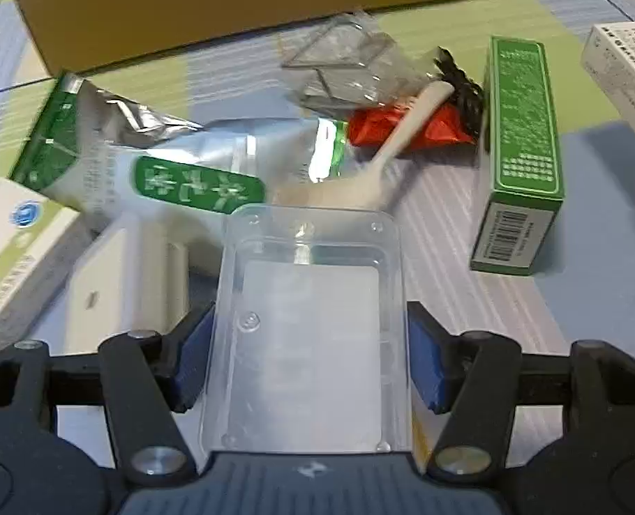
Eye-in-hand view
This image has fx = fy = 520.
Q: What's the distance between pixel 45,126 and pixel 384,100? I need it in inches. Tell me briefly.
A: The Euclidean distance from pixel 45,126 to pixel 384,100 measures 7.9 inches.
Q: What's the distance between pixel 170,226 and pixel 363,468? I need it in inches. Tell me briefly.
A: The Euclidean distance from pixel 170,226 to pixel 363,468 measures 7.5 inches.
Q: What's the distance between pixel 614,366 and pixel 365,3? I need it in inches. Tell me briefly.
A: The Euclidean distance from pixel 614,366 to pixel 365,3 measures 13.7 inches.
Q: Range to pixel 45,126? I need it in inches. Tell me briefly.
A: The picture puts pixel 45,126 at a depth of 10.9 inches.
